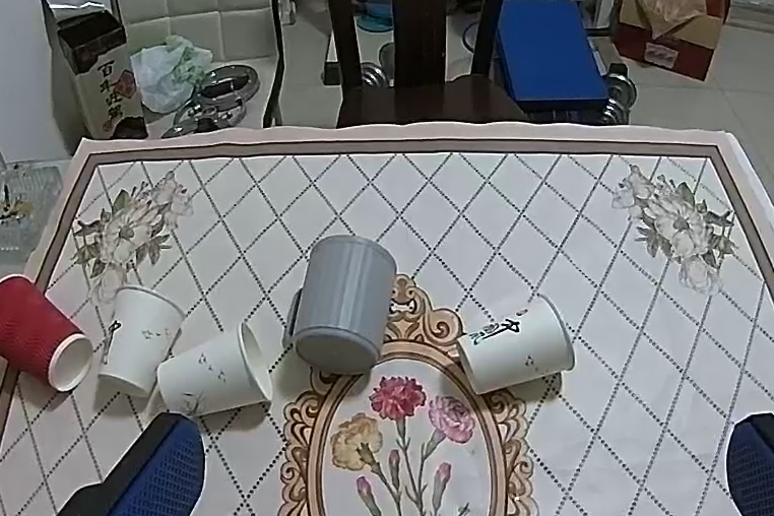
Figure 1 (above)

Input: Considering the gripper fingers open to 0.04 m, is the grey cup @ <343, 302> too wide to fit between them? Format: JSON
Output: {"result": true}
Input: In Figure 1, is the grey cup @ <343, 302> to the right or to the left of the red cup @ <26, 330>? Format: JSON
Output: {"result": "right"}
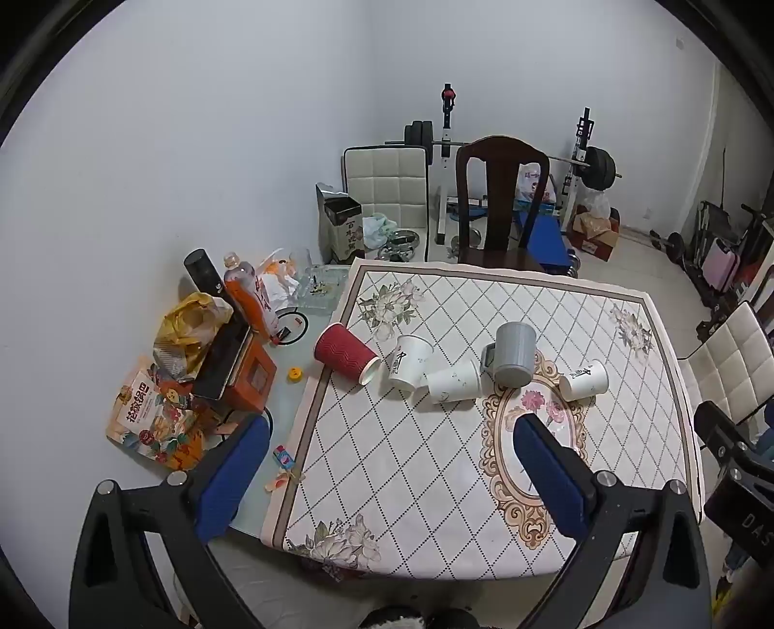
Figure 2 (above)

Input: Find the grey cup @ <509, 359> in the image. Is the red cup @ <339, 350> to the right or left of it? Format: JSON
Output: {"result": "left"}
